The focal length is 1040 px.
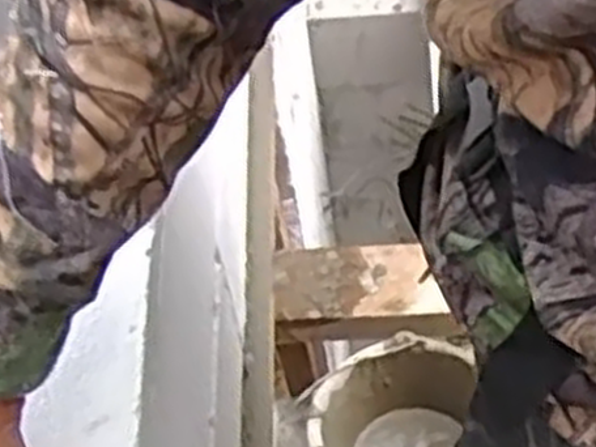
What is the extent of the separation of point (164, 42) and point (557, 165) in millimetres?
155

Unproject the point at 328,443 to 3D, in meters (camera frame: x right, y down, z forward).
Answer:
(0.038, 0.268, 1.242)

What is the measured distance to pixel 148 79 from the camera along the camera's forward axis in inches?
15.62

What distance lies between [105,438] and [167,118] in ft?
0.571

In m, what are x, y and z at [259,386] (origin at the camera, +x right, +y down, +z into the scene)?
(-0.035, 0.152, 0.957)

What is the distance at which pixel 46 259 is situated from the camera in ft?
1.329

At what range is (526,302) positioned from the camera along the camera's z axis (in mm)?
483

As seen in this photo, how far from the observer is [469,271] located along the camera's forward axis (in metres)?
0.504

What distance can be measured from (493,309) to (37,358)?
21.8 centimetres

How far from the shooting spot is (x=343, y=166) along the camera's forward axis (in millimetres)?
2400

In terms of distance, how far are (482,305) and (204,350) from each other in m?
0.288

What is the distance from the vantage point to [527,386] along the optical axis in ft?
1.574

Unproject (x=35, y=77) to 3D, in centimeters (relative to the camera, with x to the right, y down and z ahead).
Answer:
(-9.5, -5.2, 39.3)

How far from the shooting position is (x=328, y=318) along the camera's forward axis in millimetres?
1516

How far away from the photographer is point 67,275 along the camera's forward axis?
40.9cm

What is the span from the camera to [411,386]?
133.4 cm
